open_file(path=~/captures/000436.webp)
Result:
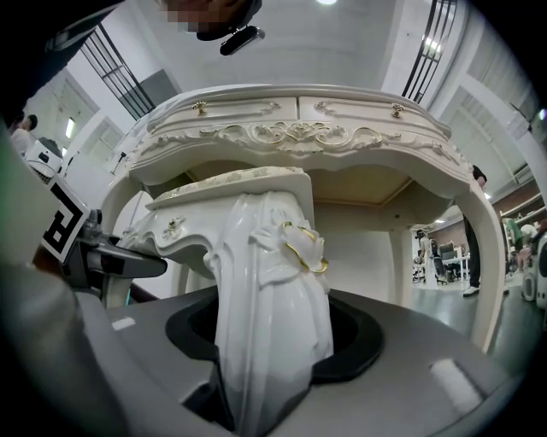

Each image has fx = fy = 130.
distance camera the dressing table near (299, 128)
Approx. 14.9 cm.
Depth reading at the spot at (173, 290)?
Approx. 41.1 cm.
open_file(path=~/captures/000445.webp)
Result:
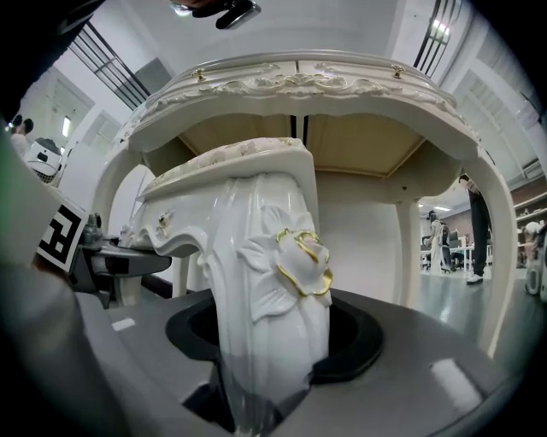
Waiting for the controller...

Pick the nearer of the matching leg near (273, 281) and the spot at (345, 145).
The matching leg near (273, 281).
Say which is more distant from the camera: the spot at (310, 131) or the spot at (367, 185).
The spot at (367, 185).
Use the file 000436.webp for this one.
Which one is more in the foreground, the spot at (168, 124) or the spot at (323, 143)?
The spot at (323, 143).
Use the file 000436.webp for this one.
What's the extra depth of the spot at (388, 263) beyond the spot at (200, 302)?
Approx. 35.9 cm.
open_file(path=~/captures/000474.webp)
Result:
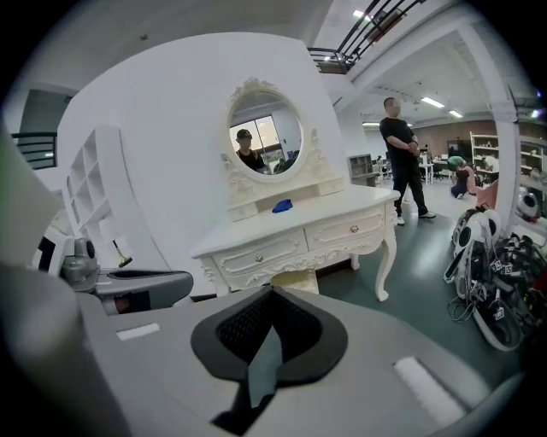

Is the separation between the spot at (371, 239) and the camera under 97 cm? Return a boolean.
True
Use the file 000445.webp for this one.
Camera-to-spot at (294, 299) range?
Approx. 5.1 cm.
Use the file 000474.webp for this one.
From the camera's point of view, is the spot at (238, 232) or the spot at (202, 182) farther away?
The spot at (202, 182).
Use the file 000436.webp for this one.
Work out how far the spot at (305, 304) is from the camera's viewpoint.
Approx. 5.1 cm.
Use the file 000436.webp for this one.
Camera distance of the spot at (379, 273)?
Approx. 41.3 cm.
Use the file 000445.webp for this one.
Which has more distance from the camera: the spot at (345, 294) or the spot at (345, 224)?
The spot at (345, 224).
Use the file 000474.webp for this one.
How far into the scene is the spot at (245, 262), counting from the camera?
Approx. 49.8 cm.
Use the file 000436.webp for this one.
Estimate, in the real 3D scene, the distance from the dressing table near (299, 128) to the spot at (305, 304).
Approx. 19.0 cm.
